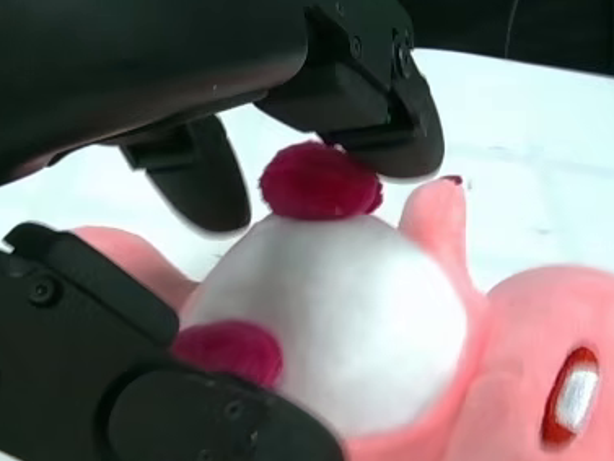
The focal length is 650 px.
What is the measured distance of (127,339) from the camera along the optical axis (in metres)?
0.09

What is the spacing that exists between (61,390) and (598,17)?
2.567 feet

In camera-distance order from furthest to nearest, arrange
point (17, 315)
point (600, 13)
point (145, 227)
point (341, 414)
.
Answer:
point (600, 13) → point (145, 227) → point (341, 414) → point (17, 315)

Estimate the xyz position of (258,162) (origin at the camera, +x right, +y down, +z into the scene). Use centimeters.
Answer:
(-2.7, -3.8, 36.2)

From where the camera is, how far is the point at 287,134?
38.3 cm

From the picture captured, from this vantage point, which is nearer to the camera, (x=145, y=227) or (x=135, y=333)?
(x=135, y=333)

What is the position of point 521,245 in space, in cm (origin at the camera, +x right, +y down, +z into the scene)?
(11.6, 0.8, 34.6)

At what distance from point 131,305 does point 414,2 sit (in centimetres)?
68.4

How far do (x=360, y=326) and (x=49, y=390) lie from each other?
71mm

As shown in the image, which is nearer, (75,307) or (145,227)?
(75,307)

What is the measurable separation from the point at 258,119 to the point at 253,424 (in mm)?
306

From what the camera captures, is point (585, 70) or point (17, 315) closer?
point (17, 315)

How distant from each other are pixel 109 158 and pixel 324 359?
24.1cm

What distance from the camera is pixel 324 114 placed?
0.420ft

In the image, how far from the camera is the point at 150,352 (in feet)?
0.30

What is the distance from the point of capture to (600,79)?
0.49 meters

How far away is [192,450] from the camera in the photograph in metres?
0.09

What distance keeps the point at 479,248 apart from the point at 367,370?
8.62 inches

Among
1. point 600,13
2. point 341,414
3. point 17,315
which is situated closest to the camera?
point 17,315

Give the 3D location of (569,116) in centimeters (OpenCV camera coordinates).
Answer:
(18.2, -7.9, 44.5)

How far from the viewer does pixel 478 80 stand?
45.9cm

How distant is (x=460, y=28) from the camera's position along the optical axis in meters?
0.73

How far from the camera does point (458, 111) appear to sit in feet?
1.40
